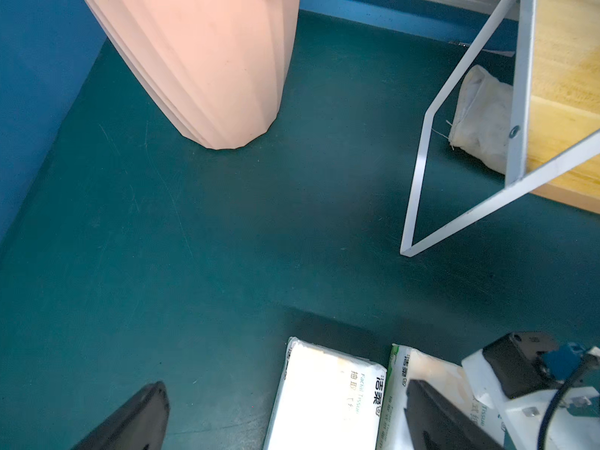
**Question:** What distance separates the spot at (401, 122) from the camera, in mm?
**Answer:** 350

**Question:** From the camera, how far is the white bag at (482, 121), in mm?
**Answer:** 343

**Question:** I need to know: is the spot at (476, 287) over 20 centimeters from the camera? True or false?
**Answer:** True.

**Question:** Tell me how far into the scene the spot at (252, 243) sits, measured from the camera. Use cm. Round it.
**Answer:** 29

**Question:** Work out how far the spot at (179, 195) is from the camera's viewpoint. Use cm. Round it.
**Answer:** 30

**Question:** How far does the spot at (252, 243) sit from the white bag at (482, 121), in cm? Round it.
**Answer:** 33

